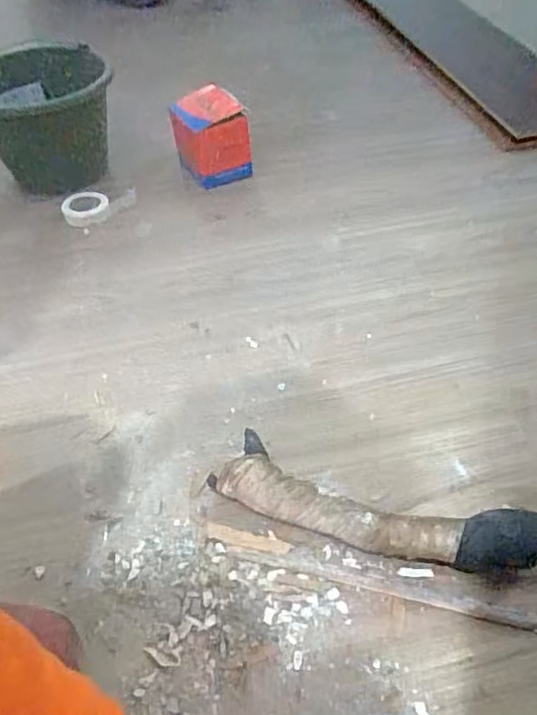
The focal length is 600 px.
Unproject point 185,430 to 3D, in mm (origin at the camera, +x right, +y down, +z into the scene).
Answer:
(-91, 81, 661)

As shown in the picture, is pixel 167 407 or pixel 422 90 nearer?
pixel 167 407

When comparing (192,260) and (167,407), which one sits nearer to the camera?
(167,407)

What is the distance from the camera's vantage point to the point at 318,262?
84.1 cm

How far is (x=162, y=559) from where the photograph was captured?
559 mm

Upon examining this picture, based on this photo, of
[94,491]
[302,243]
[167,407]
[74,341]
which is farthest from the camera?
[302,243]

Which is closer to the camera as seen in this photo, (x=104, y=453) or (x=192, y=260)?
(x=104, y=453)

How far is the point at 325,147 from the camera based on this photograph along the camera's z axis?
1.208 meters

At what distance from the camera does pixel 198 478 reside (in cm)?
61.2

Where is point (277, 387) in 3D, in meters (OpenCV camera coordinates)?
(0.010, 0.035, 0.697)

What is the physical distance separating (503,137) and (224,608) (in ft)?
2.972

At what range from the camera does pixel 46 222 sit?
0.964 m

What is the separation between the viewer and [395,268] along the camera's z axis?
2.742ft

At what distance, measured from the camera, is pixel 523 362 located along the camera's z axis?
2.341ft

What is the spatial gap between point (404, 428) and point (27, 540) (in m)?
0.398

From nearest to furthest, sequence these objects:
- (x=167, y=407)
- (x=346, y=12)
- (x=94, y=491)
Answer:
(x=94, y=491)
(x=167, y=407)
(x=346, y=12)

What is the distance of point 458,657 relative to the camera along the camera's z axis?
0.487 metres

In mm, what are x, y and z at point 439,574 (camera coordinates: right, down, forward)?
(154, 196, 533)

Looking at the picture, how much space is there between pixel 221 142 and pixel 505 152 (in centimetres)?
48.6

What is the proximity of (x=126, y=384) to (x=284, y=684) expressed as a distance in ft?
1.230

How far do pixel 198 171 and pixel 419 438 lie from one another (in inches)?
24.73

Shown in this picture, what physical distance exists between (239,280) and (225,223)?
134 millimetres

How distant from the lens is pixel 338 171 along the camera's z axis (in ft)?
3.569
